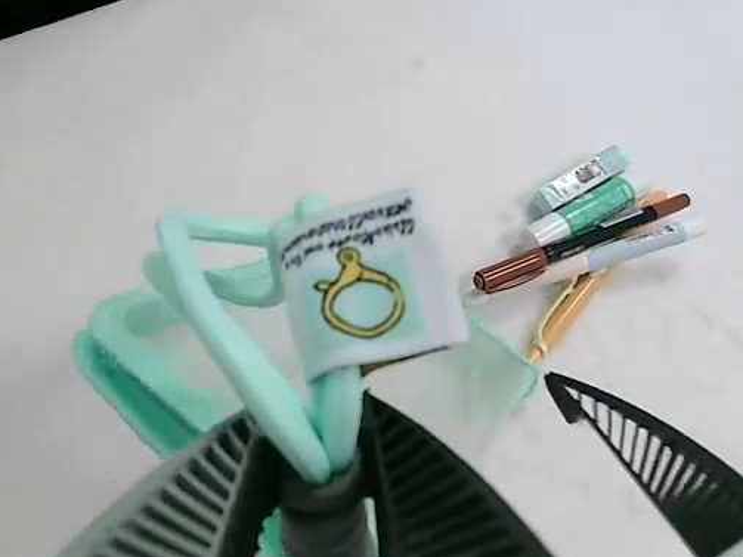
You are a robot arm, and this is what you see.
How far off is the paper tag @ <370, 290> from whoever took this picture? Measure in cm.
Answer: 11.6 cm.
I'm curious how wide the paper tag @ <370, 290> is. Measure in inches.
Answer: 1.1 in.
